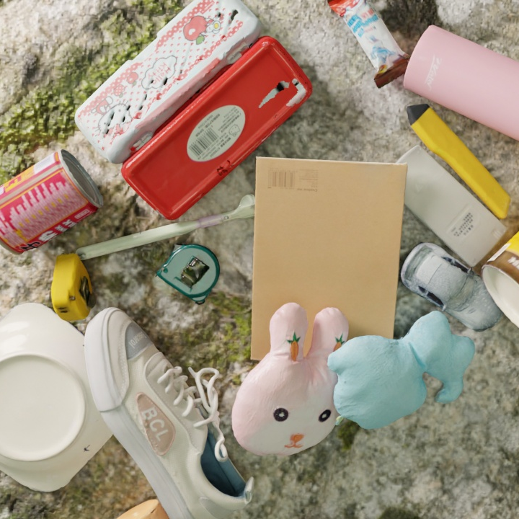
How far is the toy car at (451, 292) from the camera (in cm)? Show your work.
Edge pixels: (406, 257), (500, 318)
Real span ≈ 11.7 cm
Span in pixels = √((500 - 406)² + (318 - 257)²) = 112 px
Focal length ≈ 660 px
Distance from the camera = focal length · real span / span in pixels = 660 · 11.7 / 112 = 68.9 cm
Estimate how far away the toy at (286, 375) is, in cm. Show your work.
Edge pixels: (287, 302), (287, 456)
Real span ≈ 15.3 cm
Span in pixels = 456 - 302 = 154 px
Distance from the camera = focal length · real span / span in pixels = 660 · 15.3 / 154 = 65.6 cm
